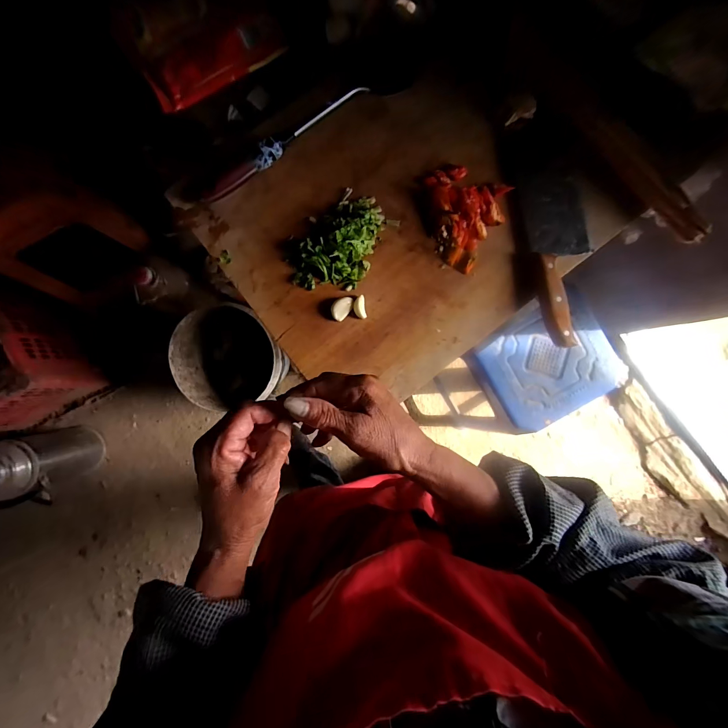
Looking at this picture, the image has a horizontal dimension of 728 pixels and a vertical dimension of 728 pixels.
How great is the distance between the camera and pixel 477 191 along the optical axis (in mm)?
447

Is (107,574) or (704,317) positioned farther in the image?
(107,574)

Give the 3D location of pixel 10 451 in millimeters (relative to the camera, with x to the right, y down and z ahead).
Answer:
(-921, 227, 912)

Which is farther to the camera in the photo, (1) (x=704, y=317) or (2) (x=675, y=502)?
(2) (x=675, y=502)

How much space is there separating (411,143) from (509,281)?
0.217 meters

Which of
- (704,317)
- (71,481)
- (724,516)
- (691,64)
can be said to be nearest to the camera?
(691,64)

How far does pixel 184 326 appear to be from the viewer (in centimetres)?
94.1

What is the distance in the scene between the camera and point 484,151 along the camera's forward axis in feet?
1.516

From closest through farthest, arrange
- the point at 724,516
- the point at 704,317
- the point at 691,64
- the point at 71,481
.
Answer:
the point at 691,64, the point at 704,317, the point at 71,481, the point at 724,516

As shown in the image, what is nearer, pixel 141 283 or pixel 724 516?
pixel 141 283

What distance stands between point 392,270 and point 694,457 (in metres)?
1.440

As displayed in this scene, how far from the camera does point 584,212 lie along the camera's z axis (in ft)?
1.529

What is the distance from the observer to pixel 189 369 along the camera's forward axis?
1.004 meters

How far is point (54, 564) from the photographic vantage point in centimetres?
116.4

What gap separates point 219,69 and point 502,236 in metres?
0.432

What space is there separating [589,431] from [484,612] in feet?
4.385

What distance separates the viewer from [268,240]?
445mm

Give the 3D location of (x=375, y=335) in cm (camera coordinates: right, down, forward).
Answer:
(1.5, -3.6, 44.4)

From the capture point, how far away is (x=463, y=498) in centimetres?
28.3

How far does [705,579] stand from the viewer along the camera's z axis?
23.4cm

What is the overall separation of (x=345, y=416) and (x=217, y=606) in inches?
6.24

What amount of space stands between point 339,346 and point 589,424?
1.251 m

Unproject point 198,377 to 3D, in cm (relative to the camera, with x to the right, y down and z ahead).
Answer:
(-48.9, 4.1, 103.4)
